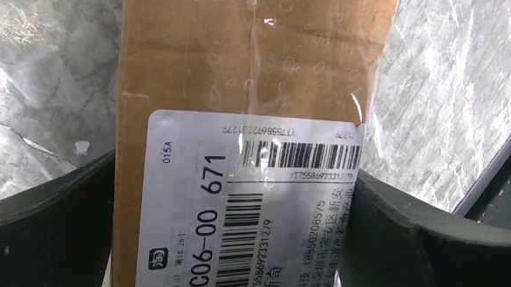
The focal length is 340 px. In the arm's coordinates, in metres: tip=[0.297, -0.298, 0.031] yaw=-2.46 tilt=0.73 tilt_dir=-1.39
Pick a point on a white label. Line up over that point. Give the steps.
White label: at (248, 193)
Going straight down, the gripper lands at: (225, 157)
Offset right in the image ≈ -0.012 m (as if seen from straight overhead; perspective puts the point's pixel right of the landing spot)
Offset up in the image ≈ 0.009 m (as if seen from straight overhead; perspective puts the point's pixel below the landing spot)
Image right, in the arm's axes = (cos(yaw), sin(yaw)) = (cos(-2.46), sin(-2.46)) = (-0.777, -0.630)
Image up, in the arm's axes = (-sin(yaw), cos(yaw)) = (0.630, -0.777)
Move = offset right × image right + offset up × image up = -0.012 × (-0.777, -0.630) + 0.009 × (0.630, -0.777) = (0.015, 0.001) m
Goal = tip + move = (0.297, -0.298) + (0.015, 0.001) = (0.312, -0.297) m
Distance to move = √(0.015² + 0.001²) = 0.015 m
Lined up already (within 0.02 m)? 0.015 < 0.02, so yes
